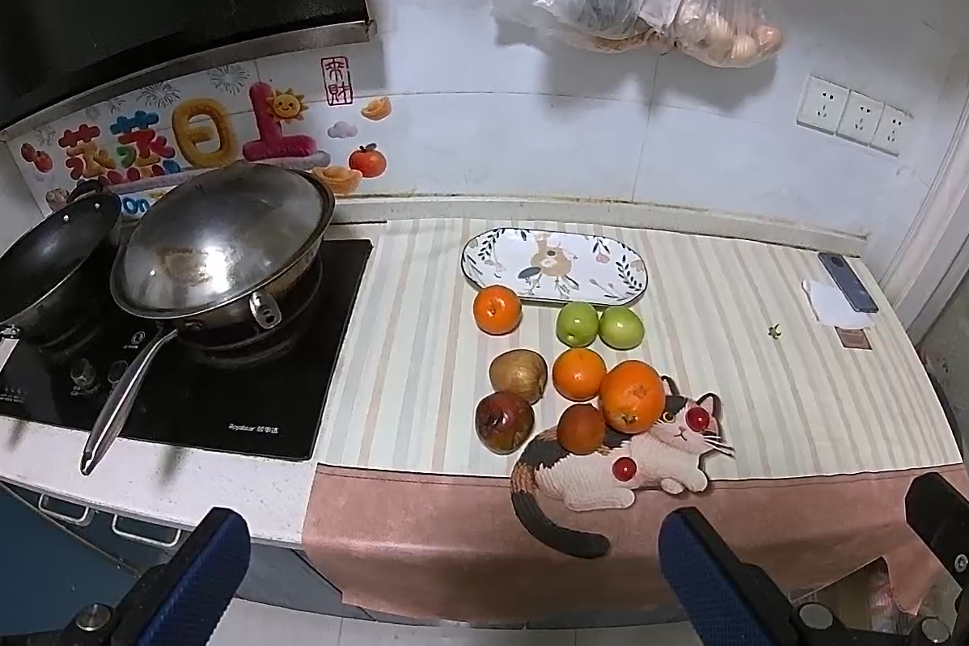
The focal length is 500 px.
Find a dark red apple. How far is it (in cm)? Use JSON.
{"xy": [504, 421], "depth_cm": 48.9}
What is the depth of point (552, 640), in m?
1.020
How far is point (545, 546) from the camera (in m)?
0.456
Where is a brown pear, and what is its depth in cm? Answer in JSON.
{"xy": [519, 375], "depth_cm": 52.6}
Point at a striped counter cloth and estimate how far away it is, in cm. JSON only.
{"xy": [732, 334], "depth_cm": 61.5}
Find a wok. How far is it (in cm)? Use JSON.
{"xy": [224, 244], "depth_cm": 48.9}
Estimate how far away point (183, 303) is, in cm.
47.4
